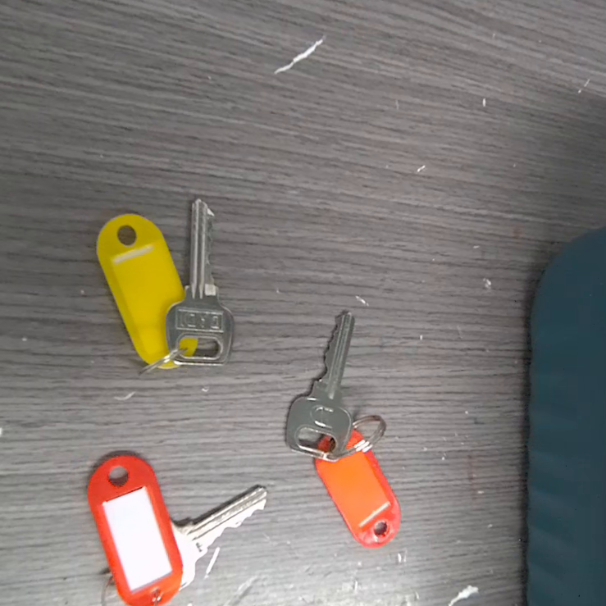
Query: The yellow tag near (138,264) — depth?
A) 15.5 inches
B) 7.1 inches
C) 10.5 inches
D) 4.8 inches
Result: B
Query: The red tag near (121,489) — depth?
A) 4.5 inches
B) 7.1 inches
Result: B
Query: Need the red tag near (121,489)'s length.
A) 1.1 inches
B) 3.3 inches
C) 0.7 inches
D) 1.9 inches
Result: D
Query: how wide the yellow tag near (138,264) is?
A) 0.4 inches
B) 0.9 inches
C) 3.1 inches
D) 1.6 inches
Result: B
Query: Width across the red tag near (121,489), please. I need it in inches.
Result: 0.9 inches
